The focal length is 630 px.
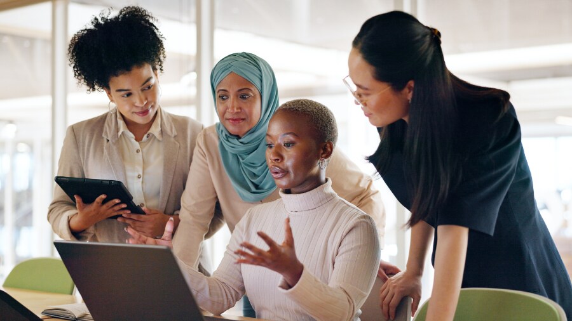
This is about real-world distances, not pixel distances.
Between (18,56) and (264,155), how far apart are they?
12.3 feet

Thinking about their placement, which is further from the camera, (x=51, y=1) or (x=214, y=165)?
(x=51, y=1)

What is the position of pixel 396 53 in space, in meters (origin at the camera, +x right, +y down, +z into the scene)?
(0.25, -0.25, 1.45)

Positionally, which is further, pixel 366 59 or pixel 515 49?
pixel 515 49

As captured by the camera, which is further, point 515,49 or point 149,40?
point 515,49

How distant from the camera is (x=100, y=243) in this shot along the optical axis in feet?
4.05

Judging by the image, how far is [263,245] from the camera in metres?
1.83

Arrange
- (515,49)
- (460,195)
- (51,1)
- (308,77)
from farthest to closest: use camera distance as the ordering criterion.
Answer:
(51,1) > (308,77) > (515,49) > (460,195)

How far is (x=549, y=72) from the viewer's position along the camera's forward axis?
3.17m

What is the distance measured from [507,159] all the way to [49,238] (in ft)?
14.4

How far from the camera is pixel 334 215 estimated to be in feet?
5.76

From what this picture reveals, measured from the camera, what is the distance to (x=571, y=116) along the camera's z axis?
310 centimetres

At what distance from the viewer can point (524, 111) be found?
325cm

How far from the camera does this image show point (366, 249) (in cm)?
165

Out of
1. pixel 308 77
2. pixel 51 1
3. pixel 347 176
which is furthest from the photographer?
pixel 51 1

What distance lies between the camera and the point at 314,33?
12.5ft

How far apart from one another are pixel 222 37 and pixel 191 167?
6.34 ft

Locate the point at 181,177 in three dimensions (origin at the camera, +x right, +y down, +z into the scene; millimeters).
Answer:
(-421, 68, 2549)

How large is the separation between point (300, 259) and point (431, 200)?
0.49m

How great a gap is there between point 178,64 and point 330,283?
2938 mm

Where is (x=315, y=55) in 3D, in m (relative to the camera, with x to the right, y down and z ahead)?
(0.18, -0.63, 3.80)

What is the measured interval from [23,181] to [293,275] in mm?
4495

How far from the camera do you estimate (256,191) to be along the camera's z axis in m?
2.27
